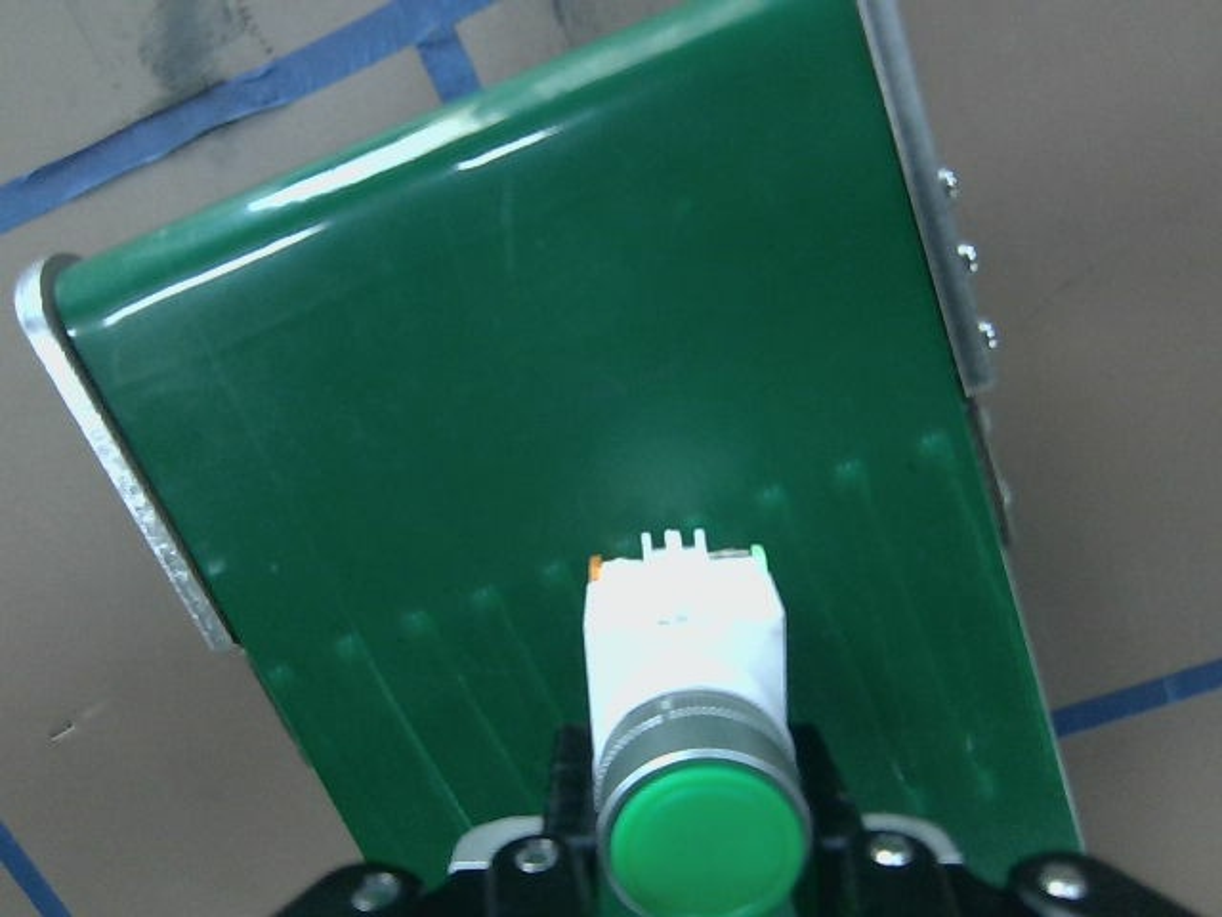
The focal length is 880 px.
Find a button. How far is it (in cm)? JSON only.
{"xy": [682, 650], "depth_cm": 13.8}
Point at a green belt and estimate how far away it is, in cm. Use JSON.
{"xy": [535, 383], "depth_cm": 16.2}
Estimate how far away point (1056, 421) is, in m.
0.231
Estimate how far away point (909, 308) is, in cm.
15.5
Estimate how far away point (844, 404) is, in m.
0.161
